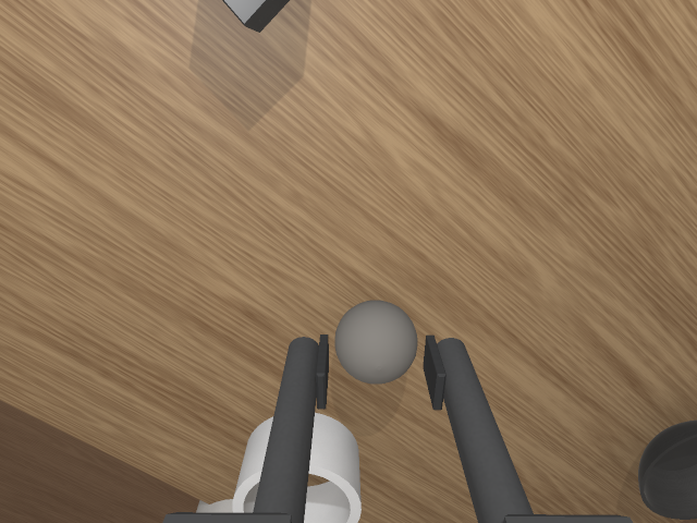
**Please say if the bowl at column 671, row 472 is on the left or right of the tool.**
Right.

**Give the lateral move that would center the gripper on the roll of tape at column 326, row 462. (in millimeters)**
Left by 23 mm.

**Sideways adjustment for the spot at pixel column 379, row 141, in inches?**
Right by 0.4 in.

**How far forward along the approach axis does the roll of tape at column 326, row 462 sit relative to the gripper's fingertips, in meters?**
0.116 m.

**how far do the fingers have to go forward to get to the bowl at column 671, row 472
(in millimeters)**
158 mm.

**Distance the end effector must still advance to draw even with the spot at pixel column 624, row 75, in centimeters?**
16.3 cm.

